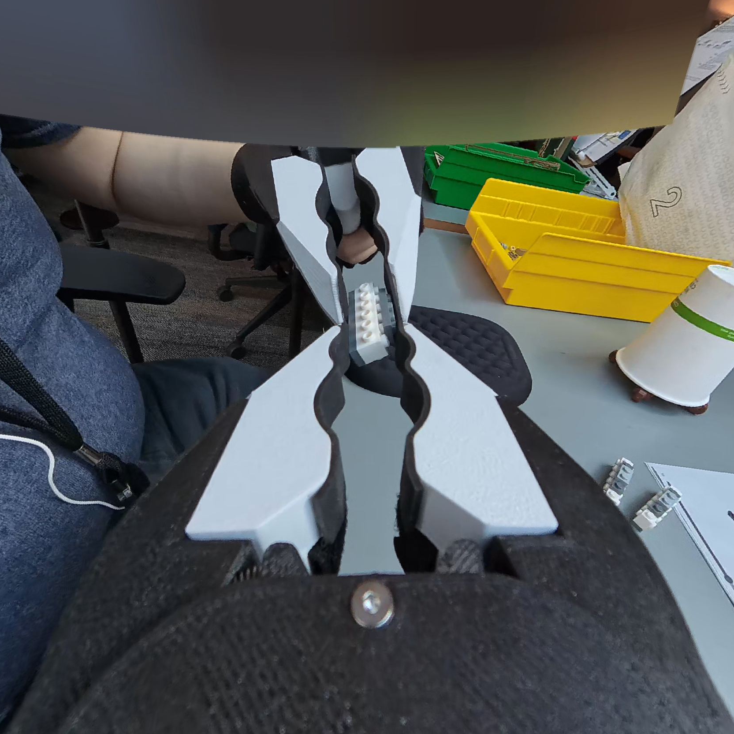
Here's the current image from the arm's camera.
Prompt: Which is the more distant of the point at (629, 278) and the point at (291, 400)?
A) the point at (291, 400) B) the point at (629, 278)
Response: B)

Prompt: Is it the point at (230, 166) or the point at (294, 344) that's farther from the camera?
A) the point at (230, 166) B) the point at (294, 344)
Response: B)

Prompt: Range to the point at (618, 217)?
A) 129.7 centimeters B) 85.7 centimeters C) 56.6 centimeters D) 196.3 centimeters
Response: C)

Prompt: Which is closer to the camera if you compare the point at (54, 330) and the point at (186, 409)?
A) the point at (186, 409) B) the point at (54, 330)
Response: B)

Prompt: Measure how far the point at (291, 400) and the point at (230, 166) are from each other.
A) 28.1 centimeters B) 58.6 centimeters
Response: A)

Prompt: Length of the straight line joining the point at (629, 278) and the point at (54, 330)?
A) 55.9 centimeters B) 32.1 centimeters C) 97.4 centimeters D) 169.7 centimeters
Response: A)

